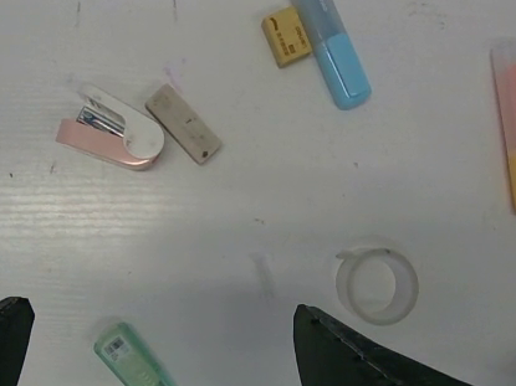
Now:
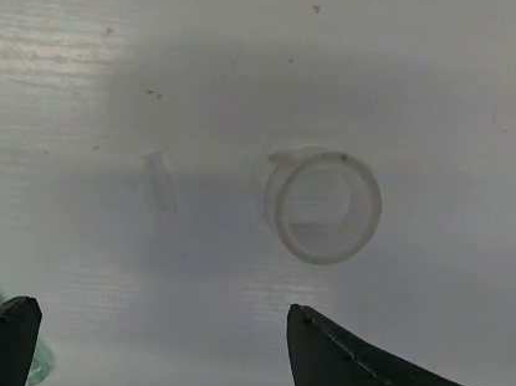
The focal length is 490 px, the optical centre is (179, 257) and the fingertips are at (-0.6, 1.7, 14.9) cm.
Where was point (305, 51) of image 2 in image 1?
[352, 189]
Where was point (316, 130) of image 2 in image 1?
[366, 236]
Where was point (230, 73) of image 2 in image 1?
[306, 205]
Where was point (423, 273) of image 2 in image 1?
[457, 332]
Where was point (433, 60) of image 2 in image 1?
[436, 187]
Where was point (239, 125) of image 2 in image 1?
[315, 237]
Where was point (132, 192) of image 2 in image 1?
[247, 284]
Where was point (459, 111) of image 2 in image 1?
[459, 217]
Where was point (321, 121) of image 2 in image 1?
[369, 230]
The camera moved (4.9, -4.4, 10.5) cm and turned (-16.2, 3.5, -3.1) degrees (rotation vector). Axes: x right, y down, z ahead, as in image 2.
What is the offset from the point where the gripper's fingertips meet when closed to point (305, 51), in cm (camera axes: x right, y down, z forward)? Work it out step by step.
In image 1: (352, 189)
Lens distortion: small
With the camera's turn undone = (352, 189) rotated by (16.2, -3.5, 3.1) degrees = (339, 51)
Parallax in x = 339 - 305 = 34 px
Pixels from centre = 339 - 179 = 160 px
Depth = (focal length × move right - pixels from centre × move ahead) / parallax = (490 × 4.9 - 160 × 10.5) / 34 = (2401 - 1680) / 34 = 721 / 34 = 21.2 cm
Right of the camera = (x - centre x) × depth / focal length = (305 - 179) × 21.2 / 490 = 5.5 cm
Down from the camera = (y - centre y) × depth / focal length = (51 - 257) × 21.2 / 490 = -8.9 cm
From the fingertips = (right, down, depth) - fingertips = (5.5, -8.9, 21.2) - (-0.6, 1.7, 14.9) = (6.1, -10.6, 6.3) cm
Would the fingertips close on that exact spot? no
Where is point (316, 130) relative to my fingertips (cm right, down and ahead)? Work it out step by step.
In image 1: (366, 236)
Lens distortion: small
With the camera's turn undone = (366, 236) rotated by (16.2, -3.5, 3.1) degrees = (345, 104)
Parallax in x = 345 - 316 = 29 px
Pixels from centre = 345 - 179 = 166 px
Depth = (focal length × move right - pixels from centre × move ahead) / parallax = (490 × 4.9 - 166 × 10.5) / 29 = (2401 - 1743) / 29 = 658 / 29 = 22.7 cm
Right of the camera = (x - centre x) × depth / focal length = (316 - 179) × 22.7 / 490 = 6.3 cm
Down from the camera = (y - centre y) × depth / focal length = (130 - 257) × 22.7 / 490 = -5.9 cm
From the fingertips = (right, down, depth) - fingertips = (6.3, -5.9, 22.7) - (-0.6, 1.7, 14.9) = (6.9, -7.6, 7.8) cm
Would the fingertips close on that exact spot? no
